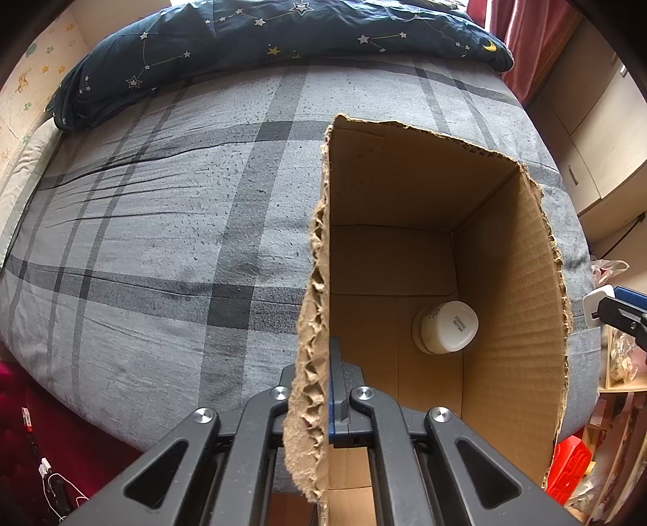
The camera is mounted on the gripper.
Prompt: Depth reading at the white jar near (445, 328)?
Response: 17.7 cm.

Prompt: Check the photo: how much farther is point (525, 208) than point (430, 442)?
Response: 7.6 cm.

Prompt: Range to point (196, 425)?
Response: 6.1 cm.

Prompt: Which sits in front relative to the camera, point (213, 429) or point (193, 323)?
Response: Point (213, 429).

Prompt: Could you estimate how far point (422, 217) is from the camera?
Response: 22.7 cm.

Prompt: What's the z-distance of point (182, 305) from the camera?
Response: 23.2 cm.

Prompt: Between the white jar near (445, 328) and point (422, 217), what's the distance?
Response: 11.0 cm.

